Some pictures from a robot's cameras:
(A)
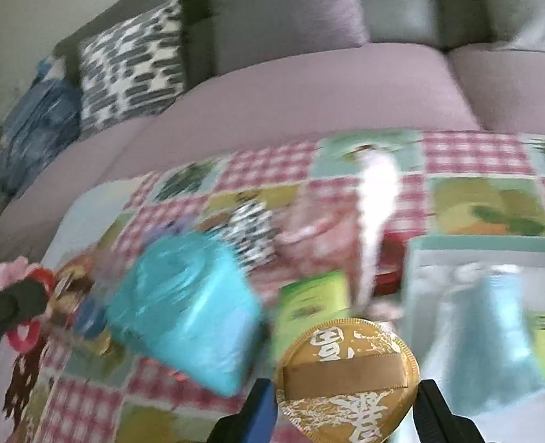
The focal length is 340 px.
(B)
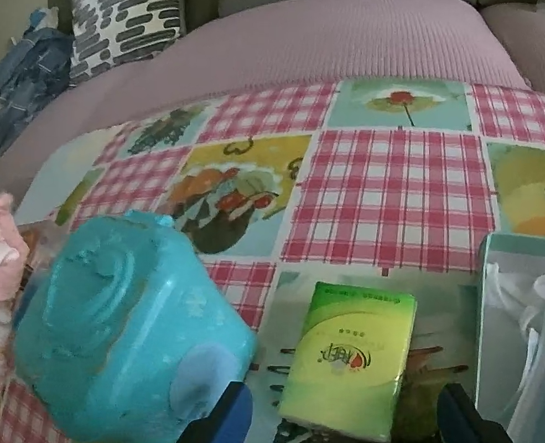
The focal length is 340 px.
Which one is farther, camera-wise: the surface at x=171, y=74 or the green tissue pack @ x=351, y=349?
The surface at x=171, y=74
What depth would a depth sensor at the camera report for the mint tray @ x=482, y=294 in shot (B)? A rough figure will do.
4 inches
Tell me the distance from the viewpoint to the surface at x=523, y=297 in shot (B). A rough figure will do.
5 inches
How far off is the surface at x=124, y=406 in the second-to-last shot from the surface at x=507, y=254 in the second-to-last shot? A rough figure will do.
13 inches
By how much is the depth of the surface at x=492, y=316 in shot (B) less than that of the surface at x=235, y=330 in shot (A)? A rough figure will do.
3 inches
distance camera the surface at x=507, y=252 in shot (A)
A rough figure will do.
8 inches
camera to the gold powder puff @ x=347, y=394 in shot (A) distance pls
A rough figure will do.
4 inches
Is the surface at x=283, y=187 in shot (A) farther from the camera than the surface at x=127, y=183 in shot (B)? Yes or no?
Yes
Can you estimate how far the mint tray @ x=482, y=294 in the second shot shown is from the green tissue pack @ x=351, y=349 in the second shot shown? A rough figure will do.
2 inches
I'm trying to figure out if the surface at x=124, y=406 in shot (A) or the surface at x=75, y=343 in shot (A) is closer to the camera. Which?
The surface at x=124, y=406 in shot (A)
